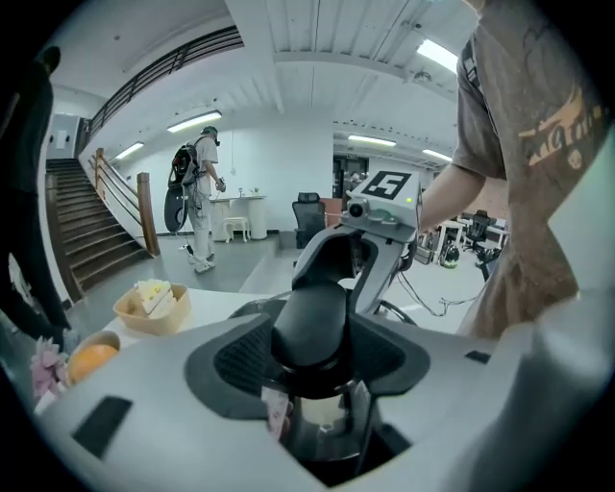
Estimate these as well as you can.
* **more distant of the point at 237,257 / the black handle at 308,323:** point at 237,257
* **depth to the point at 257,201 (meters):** 2.29
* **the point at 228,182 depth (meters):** 2.51
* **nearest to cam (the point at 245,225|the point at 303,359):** point at 303,359
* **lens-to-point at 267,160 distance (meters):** 2.45
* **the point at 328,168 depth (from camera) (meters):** 2.59
